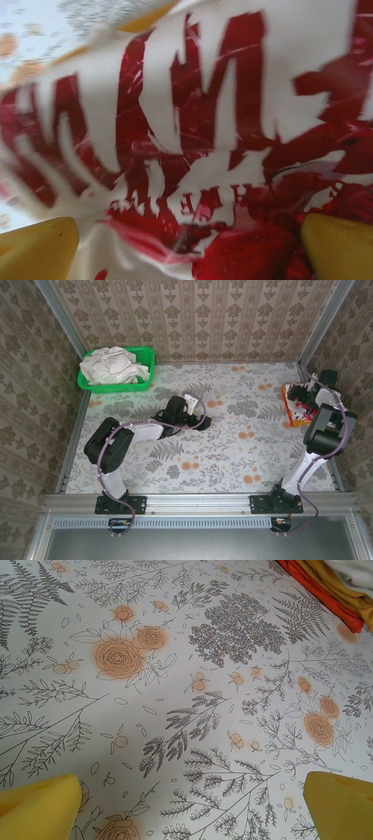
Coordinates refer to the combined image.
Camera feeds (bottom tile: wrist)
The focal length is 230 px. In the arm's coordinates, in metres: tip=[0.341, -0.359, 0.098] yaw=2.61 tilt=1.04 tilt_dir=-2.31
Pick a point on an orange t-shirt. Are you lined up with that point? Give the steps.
Orange t-shirt: at (323, 596)
Where the gripper would land if lowered vertically: (155, 805)
Gap right in the image ≈ 0.259 m
Gap up in the image ≈ 0.326 m
Image right, in the arm's axes = (cos(yaw), sin(yaw)) = (cos(2.61), sin(2.61)) = (-0.862, 0.507)
Image up, in the arm's axes = (-sin(yaw), cos(yaw)) = (-0.507, -0.862)
Move = gap right * image right + gap up * image up = 0.259 * (-0.862, 0.507) + 0.326 * (-0.507, -0.862) = (-0.389, -0.150) m
Goal = tip + move = (0.341, -0.359) + (-0.389, -0.150) = (-0.048, -0.509) m
Distance to move = sqrt((-0.389)^2 + (-0.150)^2) = 0.417 m
Lined up (within 0.02 m)? 0.417 >= 0.02, so no
